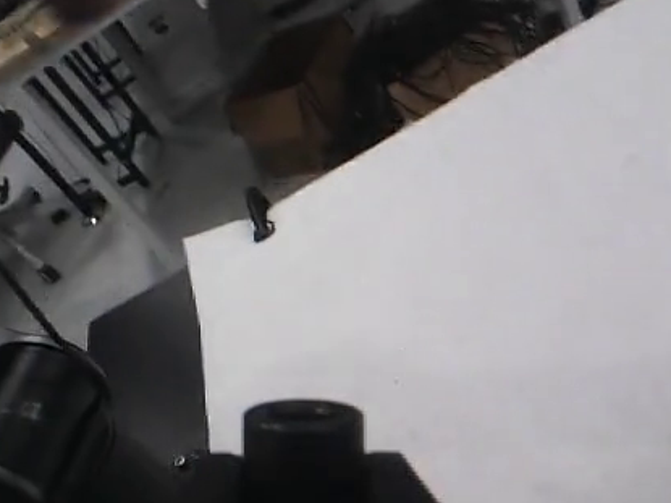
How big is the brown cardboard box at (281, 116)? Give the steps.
Actual span ≈ 44.9 cm
Endpoints: (265, 171), (310, 23)
Apparent span = sqrt((310 - 265)^2 + (171 - 23)^2) = 155 px
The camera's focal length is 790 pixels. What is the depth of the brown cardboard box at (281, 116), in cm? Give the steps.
Distance from the camera = focal length * actual span / apparent span = 790 * 44.9 / 155 = 228.8 cm
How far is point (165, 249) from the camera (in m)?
2.31
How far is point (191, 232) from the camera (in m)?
2.47
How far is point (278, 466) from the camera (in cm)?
10.4
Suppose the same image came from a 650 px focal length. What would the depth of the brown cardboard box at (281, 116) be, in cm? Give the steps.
Distance from the camera = focal length * actual span / apparent span = 650 * 44.9 / 155 = 188.3 cm
